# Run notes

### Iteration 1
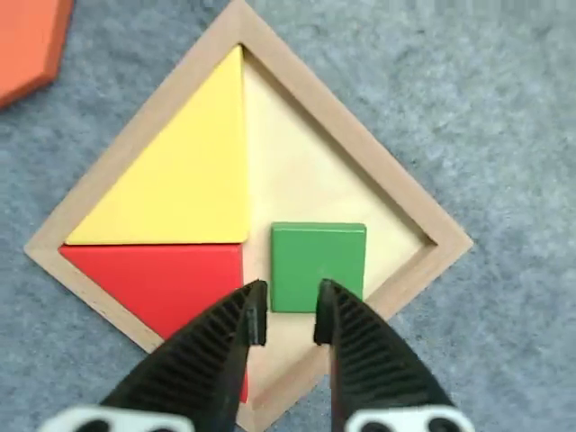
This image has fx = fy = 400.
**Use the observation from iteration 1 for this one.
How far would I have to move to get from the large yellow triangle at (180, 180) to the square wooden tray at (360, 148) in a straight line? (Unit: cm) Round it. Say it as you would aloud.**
Seven centimetres.


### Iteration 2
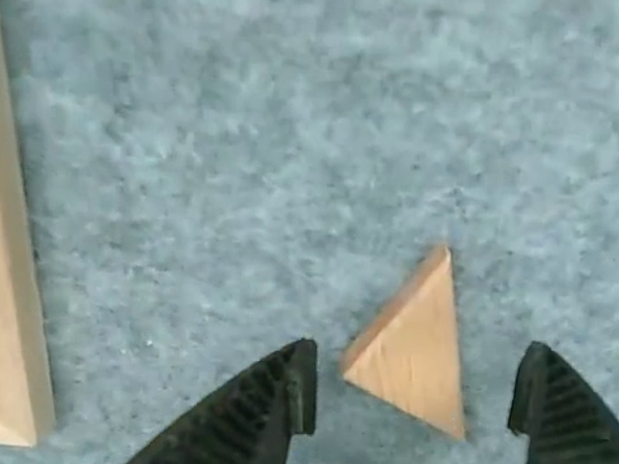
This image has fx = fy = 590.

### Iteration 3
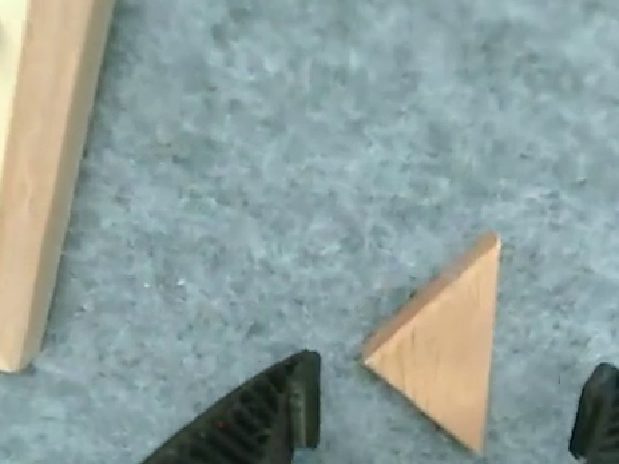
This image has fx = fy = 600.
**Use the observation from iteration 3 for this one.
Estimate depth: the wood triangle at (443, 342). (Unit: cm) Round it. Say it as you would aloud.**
Eleven centimetres.

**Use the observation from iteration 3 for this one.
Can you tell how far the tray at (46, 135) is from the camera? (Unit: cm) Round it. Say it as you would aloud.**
Eleven centimetres.

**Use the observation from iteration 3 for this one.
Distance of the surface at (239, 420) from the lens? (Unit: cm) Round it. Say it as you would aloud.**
Ten centimetres.

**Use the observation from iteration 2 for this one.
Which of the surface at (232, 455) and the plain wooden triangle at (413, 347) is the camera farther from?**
The plain wooden triangle at (413, 347).

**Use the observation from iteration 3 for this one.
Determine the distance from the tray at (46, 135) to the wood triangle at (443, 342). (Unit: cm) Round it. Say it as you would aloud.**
Eight centimetres.

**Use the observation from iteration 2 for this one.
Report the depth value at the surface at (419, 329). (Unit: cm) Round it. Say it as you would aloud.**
Twelve centimetres.

